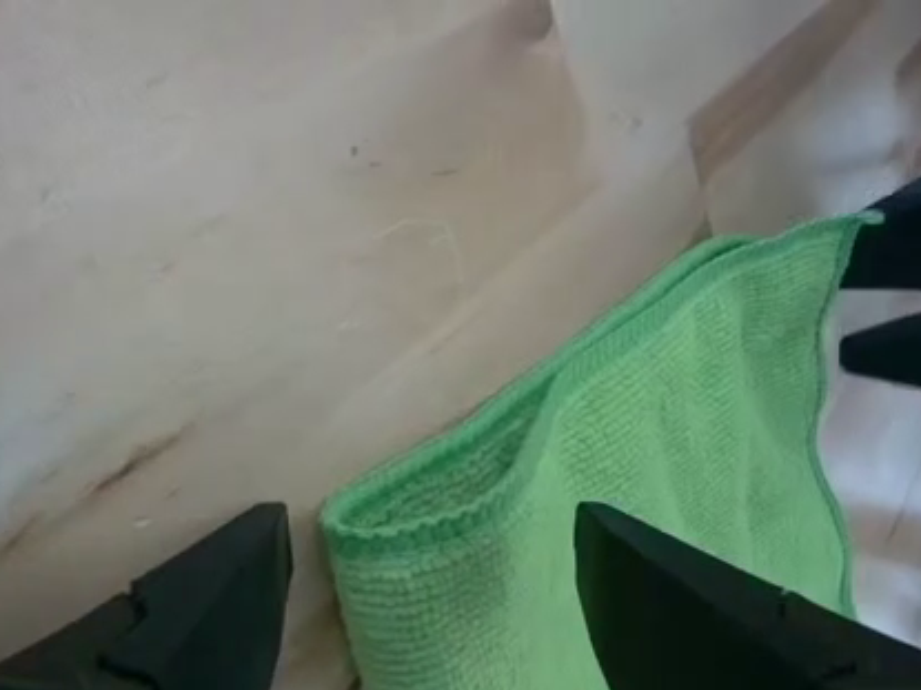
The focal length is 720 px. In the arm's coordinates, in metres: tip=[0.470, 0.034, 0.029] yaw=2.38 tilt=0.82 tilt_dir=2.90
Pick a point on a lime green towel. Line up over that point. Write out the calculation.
Lime green towel: pixel (658, 422)
Where the gripper would land: (385, 524)
Error right in the picture ≈ 0.089 m
Error up in the picture ≈ 0.017 m
Picture right, in the arm's axes = (cos(yaw), sin(yaw)) = (cos(2.38), sin(2.38)) = (-0.724, 0.690)
Picture up, in the arm's axes = (-sin(yaw), cos(yaw)) = (-0.690, -0.724)
Move = error right × picture right + error up × picture up = 0.089 × (-0.724, 0.690) + 0.017 × (-0.690, -0.724) = (-0.076, 0.049) m
Target = tip + move = (0.470, 0.034) + (-0.076, 0.049) = (0.394, 0.083) m
Distance to move = √((-0.076)² + 0.049²) = 0.090 m
Lined up before moving (within 0.02 m)? 0.090 ≥ 0.02, so no
